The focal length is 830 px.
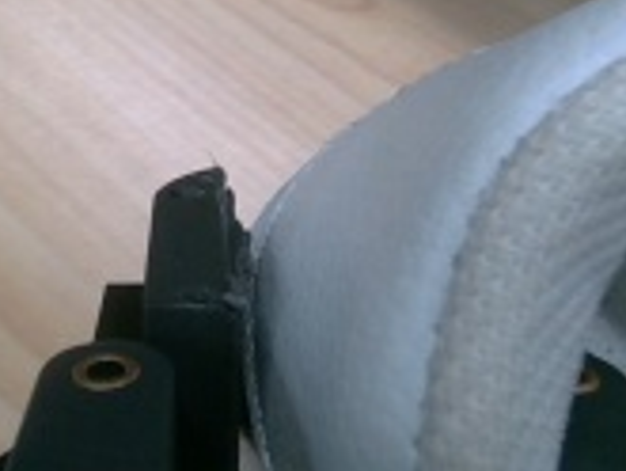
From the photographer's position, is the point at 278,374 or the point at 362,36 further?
the point at 362,36

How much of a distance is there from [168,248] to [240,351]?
0.046ft

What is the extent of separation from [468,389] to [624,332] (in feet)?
0.269

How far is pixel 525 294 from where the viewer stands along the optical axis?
0.065 m

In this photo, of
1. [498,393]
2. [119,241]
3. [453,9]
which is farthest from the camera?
[453,9]

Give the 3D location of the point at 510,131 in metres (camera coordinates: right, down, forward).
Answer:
(0.015, -0.008, 0.068)

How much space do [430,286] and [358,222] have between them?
0.015 metres

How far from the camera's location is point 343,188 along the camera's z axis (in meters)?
0.086

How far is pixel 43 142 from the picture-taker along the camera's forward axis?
18.8 cm

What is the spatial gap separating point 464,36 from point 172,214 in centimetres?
12.2

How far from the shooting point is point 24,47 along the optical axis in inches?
7.64

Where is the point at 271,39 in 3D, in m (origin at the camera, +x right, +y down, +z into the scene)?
(-0.010, -0.048, 0.199)

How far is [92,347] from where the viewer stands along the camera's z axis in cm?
7.8

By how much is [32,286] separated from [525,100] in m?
0.139

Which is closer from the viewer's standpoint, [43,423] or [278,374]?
[43,423]

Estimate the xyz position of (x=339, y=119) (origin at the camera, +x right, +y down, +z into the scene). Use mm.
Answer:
(6, -27, 195)

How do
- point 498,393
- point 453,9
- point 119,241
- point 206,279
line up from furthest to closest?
point 453,9 > point 119,241 > point 206,279 > point 498,393

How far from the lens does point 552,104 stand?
67mm

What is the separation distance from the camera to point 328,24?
201mm

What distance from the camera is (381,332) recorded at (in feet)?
0.227

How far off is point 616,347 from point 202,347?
0.254 feet

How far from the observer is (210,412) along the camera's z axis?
0.085 m

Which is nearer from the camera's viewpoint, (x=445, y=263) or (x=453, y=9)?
(x=445, y=263)
